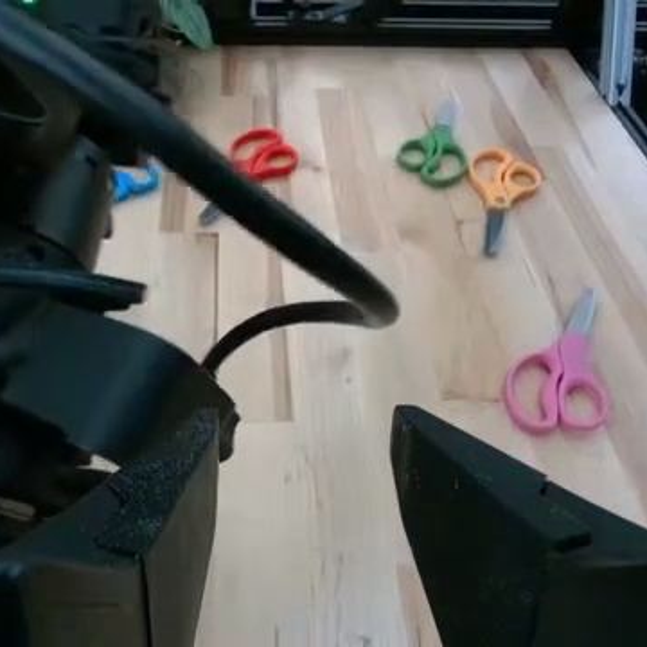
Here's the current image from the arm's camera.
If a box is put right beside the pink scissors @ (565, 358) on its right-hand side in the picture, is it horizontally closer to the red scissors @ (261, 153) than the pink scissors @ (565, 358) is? no
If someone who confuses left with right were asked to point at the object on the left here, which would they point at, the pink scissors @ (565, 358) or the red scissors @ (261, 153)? the pink scissors
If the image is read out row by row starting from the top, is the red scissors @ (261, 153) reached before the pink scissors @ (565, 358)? yes
